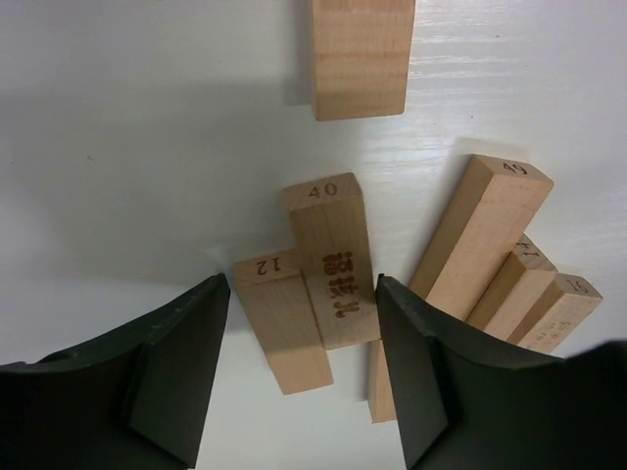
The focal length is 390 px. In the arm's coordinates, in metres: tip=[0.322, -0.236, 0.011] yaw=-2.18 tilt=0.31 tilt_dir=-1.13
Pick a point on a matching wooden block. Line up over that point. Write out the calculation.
Matching wooden block: at (360, 36)
Where the gripper would land: (299, 283)
Error right in the image ≈ 0.016 m
Error up in the image ≈ 0.088 m
Image right, in the arm's axes = (cos(yaw), sin(yaw)) = (cos(-2.18), sin(-2.18)) = (-0.572, -0.820)
Image up, in the arm's axes = (-sin(yaw), cos(yaw)) = (0.820, -0.572)
Move = error right × image right + error up × image up = 0.016 × (-0.572, -0.820) + 0.088 × (0.820, -0.572) = (0.063, -0.063) m
Goal = tip + move = (0.322, -0.236) + (0.063, -0.063) = (0.385, -0.299) m
Length of the move = √(0.063² + (-0.063)²) = 0.089 m
Lined up before the move (within 0.02 m)? 0.089 ≥ 0.02, so no
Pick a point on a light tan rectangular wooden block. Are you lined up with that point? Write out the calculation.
Light tan rectangular wooden block: at (268, 281)
Where the gripper would land: (299, 283)
Error right in the image ≈ -0.012 m
Error up in the image ≈ 0.011 m
Image right, in the arm's axes = (cos(yaw), sin(yaw)) = (cos(-2.18), sin(-2.18)) = (-0.572, -0.820)
Image up, in the arm's axes = (-sin(yaw), cos(yaw)) = (0.820, -0.572)
Move = error right × image right + error up × image up = -0.012 × (-0.572, -0.820) + 0.011 × (0.820, -0.572) = (0.016, 0.004) m
Goal = tip + move = (0.322, -0.236) + (0.016, 0.004) = (0.338, -0.232) m
Length of the move = √(0.016² + 0.004²) = 0.016 m
Lined up (within 0.02 m)? 0.016 < 0.02, so yes
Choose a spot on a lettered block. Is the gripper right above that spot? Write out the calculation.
Lettered block: at (500, 195)
Where the gripper would land: (299, 283)
Error right in the image ≈ 0.065 m
Error up in the image ≈ 0.040 m
Image right, in the arm's axes = (cos(yaw), sin(yaw)) = (cos(-2.18), sin(-2.18)) = (-0.572, -0.820)
Image up, in the arm's axes = (-sin(yaw), cos(yaw)) = (0.820, -0.572)
Move = error right × image right + error up × image up = 0.065 × (-0.572, -0.820) + 0.040 × (0.820, -0.572) = (-0.004, -0.076) m
Goal = tip + move = (0.322, -0.236) + (-0.004, -0.076) = (0.318, -0.312) m
Length of the move = √((-0.004)² + (-0.076)²) = 0.076 m
Lined up (within 0.02 m)? 0.076 ≥ 0.02, so no
